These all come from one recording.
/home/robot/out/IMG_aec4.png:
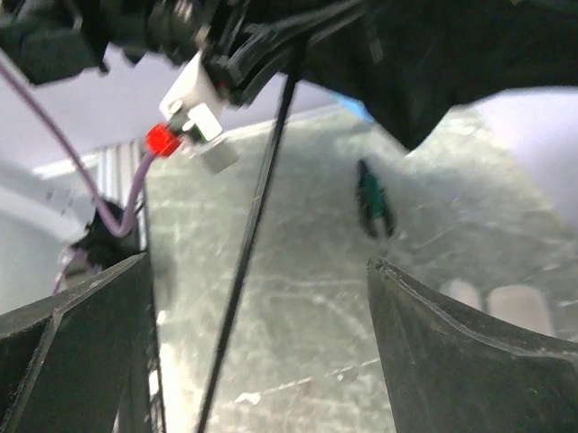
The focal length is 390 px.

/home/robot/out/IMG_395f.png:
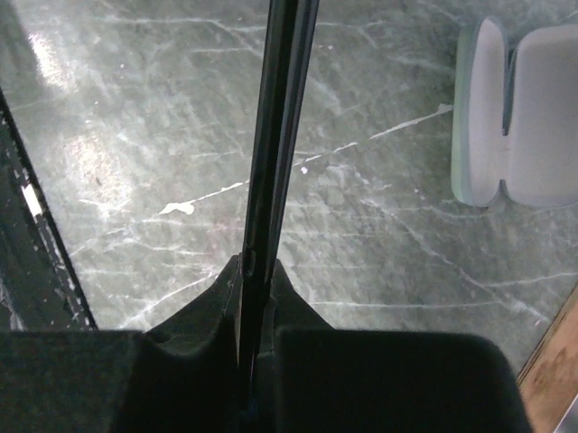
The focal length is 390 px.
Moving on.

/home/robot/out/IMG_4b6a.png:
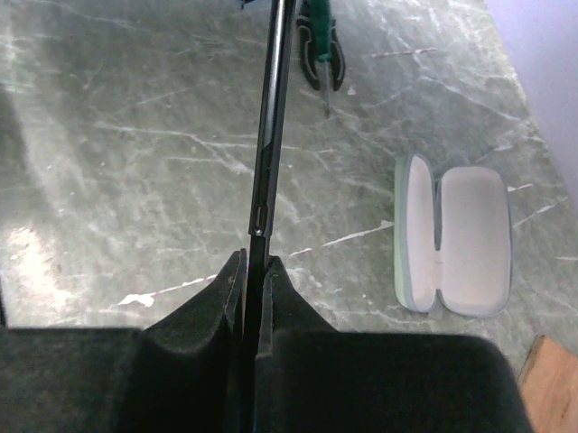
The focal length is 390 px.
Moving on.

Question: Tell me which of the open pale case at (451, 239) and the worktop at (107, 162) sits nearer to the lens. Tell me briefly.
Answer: That's the worktop.

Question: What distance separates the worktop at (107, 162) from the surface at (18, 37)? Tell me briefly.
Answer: approx 178 mm

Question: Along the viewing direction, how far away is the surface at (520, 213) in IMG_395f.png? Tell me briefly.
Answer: Close to 438 mm.

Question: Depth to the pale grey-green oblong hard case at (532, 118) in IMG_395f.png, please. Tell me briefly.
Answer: It's about 416 mm away.

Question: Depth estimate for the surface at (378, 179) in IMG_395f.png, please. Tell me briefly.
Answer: Roughly 417 mm.

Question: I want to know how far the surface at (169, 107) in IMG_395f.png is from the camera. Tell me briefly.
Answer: The depth is 387 mm.

